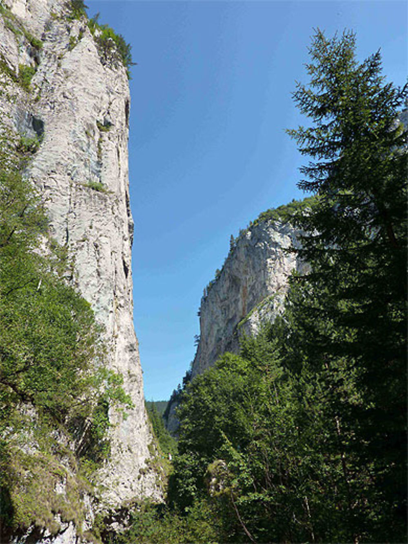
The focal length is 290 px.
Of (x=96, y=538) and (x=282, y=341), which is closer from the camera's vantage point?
(x=96, y=538)

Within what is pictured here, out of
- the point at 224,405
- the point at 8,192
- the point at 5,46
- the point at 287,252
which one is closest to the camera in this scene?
the point at 287,252

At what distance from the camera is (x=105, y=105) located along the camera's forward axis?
132ft

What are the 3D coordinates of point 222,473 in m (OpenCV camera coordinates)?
(1.14, 12.67, 18.41)

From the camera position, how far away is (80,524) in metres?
14.9

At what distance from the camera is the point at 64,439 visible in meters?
18.5

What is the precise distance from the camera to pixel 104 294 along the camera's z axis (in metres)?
28.0

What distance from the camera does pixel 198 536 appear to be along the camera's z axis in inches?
546

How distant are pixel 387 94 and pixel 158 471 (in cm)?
3311

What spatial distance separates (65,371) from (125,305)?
17322 mm

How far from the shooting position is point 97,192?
32625mm

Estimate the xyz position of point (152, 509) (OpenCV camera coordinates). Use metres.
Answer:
(-3.71, 17.08, 21.02)

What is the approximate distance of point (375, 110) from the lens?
7770 mm

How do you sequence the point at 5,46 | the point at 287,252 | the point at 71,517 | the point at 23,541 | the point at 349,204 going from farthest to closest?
the point at 5,46, the point at 71,517, the point at 23,541, the point at 287,252, the point at 349,204

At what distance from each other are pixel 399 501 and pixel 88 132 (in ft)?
134

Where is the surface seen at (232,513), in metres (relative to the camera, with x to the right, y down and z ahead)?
(1.04, 8.75, 10.59)

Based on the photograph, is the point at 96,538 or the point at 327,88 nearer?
the point at 327,88

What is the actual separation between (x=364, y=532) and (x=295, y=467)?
270 cm

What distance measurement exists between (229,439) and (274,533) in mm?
12536

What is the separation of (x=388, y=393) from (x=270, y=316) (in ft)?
172

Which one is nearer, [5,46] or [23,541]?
[23,541]

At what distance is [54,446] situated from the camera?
56.1 ft

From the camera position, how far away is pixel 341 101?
782 centimetres
